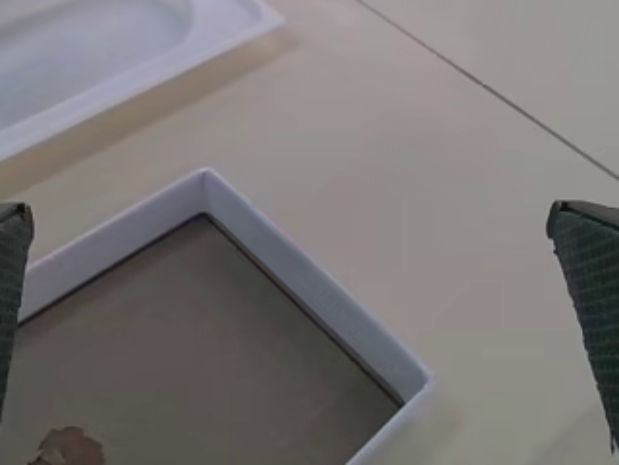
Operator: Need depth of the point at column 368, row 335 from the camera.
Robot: 21.8 cm
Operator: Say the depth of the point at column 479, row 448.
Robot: 20.8 cm
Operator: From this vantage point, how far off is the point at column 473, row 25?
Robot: 33.3 cm
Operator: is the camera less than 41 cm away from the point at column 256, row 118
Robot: yes
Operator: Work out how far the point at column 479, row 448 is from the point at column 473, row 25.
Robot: 19.4 cm
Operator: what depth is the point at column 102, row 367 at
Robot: 20.5 cm
